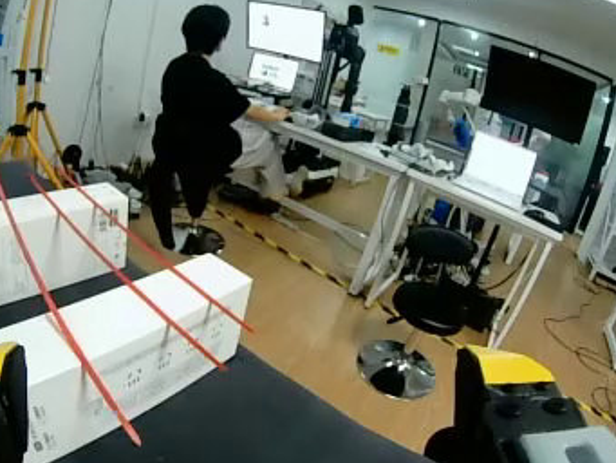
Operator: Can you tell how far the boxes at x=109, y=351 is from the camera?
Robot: I'd say 0.24 m.
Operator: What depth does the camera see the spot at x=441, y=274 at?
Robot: The spot at x=441, y=274 sits about 2.48 m away.
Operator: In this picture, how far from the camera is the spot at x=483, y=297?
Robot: About 2.27 m from the camera.
